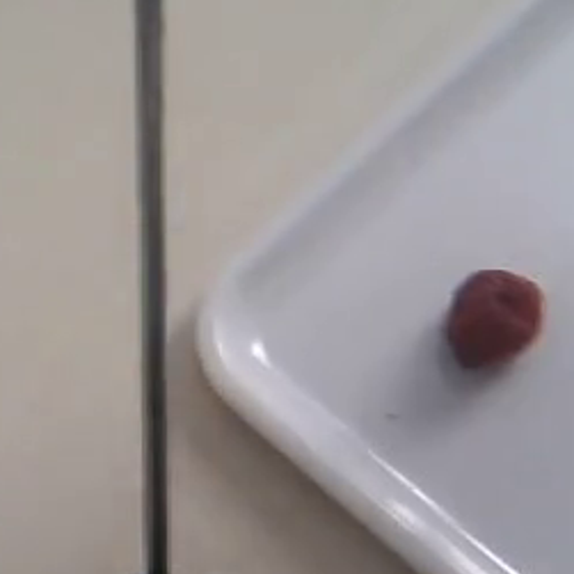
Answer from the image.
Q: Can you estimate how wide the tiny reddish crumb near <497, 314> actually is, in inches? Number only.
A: 0.9
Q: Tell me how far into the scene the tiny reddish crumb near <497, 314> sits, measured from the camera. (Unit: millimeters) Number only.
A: 287
